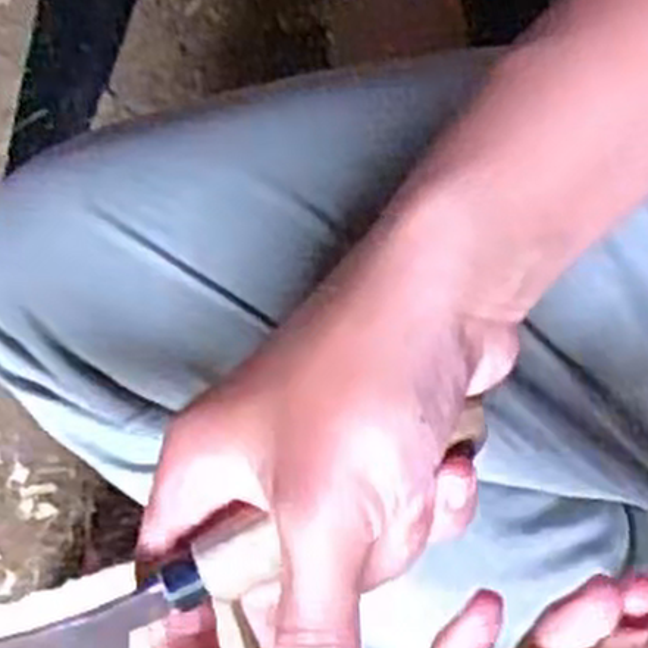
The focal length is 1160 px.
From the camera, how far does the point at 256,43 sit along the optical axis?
73.9 centimetres

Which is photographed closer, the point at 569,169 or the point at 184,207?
the point at 569,169

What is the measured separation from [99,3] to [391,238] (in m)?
0.486

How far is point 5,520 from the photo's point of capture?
2.177 feet

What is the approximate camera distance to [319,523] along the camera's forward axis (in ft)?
0.999

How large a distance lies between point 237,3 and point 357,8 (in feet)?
0.259

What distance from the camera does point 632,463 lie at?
44.3 cm

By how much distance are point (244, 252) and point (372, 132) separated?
6.6 cm

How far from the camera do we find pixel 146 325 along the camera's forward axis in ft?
1.431

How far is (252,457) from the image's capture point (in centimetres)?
31.9

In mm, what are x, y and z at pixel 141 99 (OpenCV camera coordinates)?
(-115, -141, 721)

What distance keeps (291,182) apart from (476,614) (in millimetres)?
177

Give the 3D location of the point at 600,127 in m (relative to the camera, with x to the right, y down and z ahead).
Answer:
(0.075, -0.053, 0.310)

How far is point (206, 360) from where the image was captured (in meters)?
0.432

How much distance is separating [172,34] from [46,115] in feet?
0.313

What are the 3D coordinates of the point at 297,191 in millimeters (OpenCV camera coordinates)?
(-10, -49, 432)

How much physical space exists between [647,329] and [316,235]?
126 mm

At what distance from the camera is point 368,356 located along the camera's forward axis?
0.302 m

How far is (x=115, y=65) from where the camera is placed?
0.720 meters
